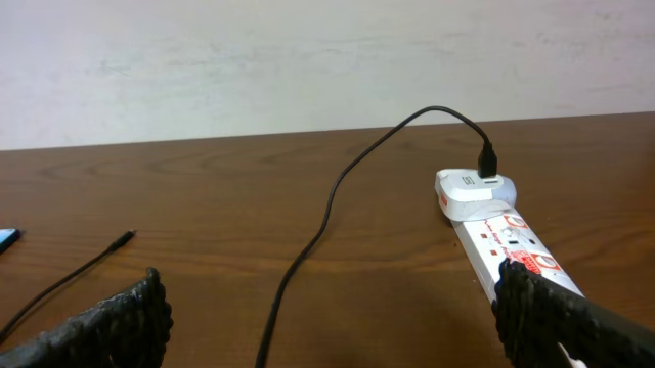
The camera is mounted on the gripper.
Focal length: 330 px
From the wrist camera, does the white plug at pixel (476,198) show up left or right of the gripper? right
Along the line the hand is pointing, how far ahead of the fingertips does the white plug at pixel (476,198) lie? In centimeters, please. about 21.1 cm
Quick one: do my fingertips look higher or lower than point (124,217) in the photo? lower
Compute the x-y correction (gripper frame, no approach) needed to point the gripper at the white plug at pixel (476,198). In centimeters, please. right by 14.4 cm / down by 7.5 cm
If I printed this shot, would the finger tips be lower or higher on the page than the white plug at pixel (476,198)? lower
